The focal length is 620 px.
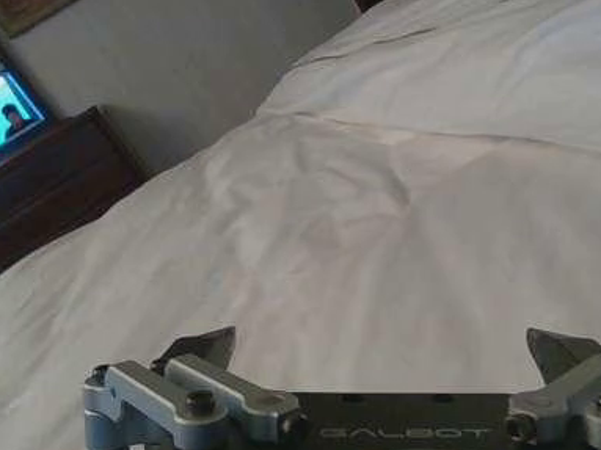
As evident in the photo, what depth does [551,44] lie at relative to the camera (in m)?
0.479

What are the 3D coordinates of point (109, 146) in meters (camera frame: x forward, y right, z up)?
(2.917, -0.882, 0.367)

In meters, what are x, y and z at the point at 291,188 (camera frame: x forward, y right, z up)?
(0.792, -0.011, 0.047)

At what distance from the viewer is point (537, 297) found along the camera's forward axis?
0.349m

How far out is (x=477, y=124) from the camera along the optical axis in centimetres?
58.7

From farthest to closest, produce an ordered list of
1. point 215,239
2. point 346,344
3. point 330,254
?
point 215,239
point 330,254
point 346,344

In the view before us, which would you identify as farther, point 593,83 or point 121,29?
point 121,29

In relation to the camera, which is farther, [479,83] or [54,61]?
[54,61]

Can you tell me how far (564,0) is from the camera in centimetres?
49.6

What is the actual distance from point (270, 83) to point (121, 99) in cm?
80.6

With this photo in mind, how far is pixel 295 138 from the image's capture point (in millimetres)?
973

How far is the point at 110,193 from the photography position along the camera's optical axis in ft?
9.723

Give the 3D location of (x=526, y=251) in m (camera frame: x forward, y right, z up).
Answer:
(0.388, 0.147, -0.017)

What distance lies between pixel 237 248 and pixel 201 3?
290.5 centimetres

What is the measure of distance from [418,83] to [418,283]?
0.354 meters

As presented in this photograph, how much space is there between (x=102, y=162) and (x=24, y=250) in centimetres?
53.5

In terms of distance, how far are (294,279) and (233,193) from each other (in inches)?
14.13

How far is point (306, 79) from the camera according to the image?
118.6cm

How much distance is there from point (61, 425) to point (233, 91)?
9.980 ft

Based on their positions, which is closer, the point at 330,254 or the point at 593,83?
the point at 593,83

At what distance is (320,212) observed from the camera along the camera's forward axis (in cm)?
67.7

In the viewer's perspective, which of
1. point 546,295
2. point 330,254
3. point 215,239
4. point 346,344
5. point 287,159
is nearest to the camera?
point 546,295

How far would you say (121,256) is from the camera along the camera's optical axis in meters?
1.007
